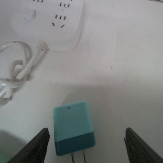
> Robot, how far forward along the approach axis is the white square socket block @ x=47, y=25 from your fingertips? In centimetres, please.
8.8 centimetres
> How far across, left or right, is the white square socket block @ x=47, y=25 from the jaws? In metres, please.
0.054 metres to the left
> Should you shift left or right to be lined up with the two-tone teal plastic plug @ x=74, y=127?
left
